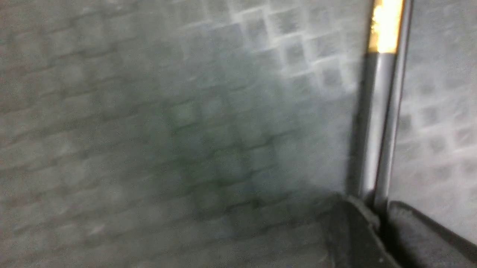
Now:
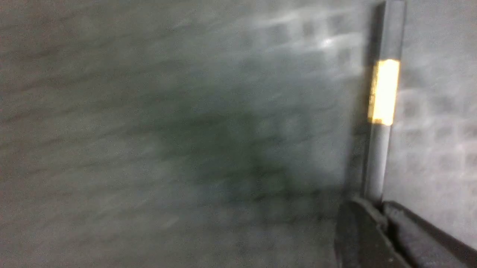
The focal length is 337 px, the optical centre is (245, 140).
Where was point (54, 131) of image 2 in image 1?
out of view
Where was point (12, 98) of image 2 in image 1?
out of view
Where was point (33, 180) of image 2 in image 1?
out of view
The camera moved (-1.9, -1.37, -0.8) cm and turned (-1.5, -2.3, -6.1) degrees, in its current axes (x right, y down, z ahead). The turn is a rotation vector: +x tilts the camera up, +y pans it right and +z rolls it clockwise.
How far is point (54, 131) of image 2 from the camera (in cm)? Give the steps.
In image 1: out of view, so can't triangulate
Estimated depth ≈ 13.4 cm
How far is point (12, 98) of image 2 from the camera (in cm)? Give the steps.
In image 1: out of view, so can't triangulate
Estimated depth ≈ 13.2 cm
